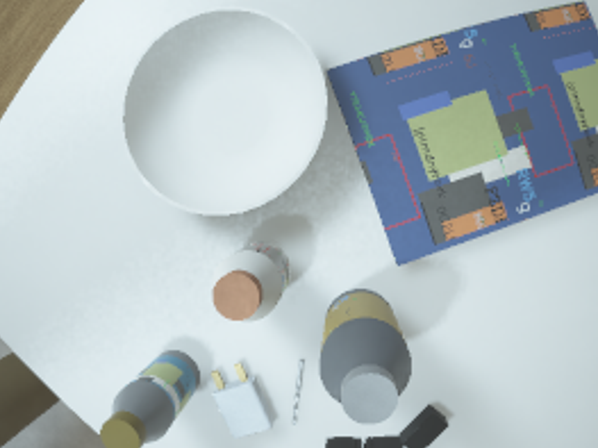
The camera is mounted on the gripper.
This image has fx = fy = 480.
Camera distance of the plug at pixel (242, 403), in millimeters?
Roughly 378 mm.

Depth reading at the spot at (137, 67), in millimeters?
Roughly 342 mm.

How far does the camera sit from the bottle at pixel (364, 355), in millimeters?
Roughly 255 mm.

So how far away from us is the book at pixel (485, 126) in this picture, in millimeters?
Roughly 352 mm.

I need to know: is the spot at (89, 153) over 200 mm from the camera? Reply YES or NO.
YES.

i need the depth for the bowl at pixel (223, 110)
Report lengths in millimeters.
Roughly 376 mm.

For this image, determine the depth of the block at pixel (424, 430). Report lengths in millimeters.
Roughly 363 mm.

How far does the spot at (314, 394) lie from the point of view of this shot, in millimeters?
Roughly 390 mm.

